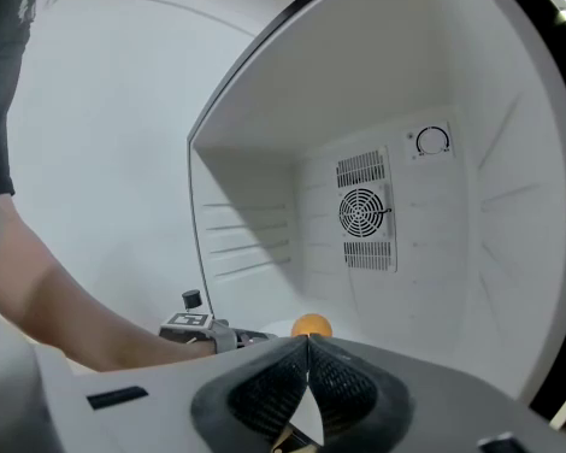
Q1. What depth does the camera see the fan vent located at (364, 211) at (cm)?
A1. The z-distance from the camera to the fan vent located at (364, 211) is 26.9cm.

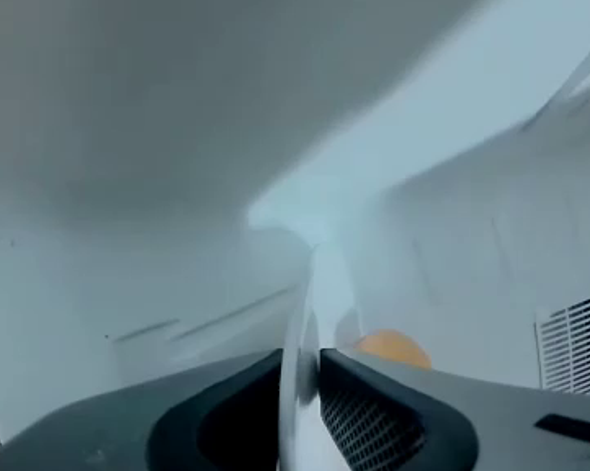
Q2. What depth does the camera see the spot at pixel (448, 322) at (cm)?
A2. The z-distance from the camera to the spot at pixel (448, 322) is 15.2cm.

